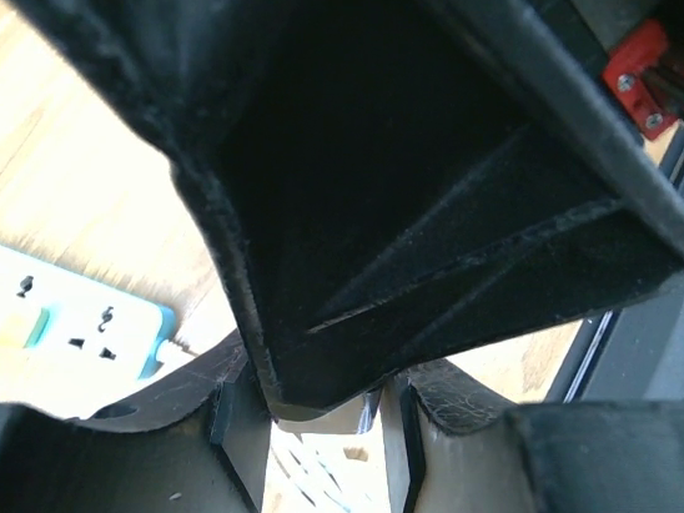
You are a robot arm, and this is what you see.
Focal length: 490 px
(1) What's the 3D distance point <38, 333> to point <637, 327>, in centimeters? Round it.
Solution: About 38 centimetres, straight-line.
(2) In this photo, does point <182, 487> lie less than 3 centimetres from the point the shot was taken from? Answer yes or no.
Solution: no
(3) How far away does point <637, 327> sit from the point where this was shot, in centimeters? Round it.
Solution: Its depth is about 34 centimetres.
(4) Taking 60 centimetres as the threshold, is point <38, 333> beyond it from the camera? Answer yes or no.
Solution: no
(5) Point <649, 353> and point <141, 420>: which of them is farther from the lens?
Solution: Point <649, 353>, it's more distant.
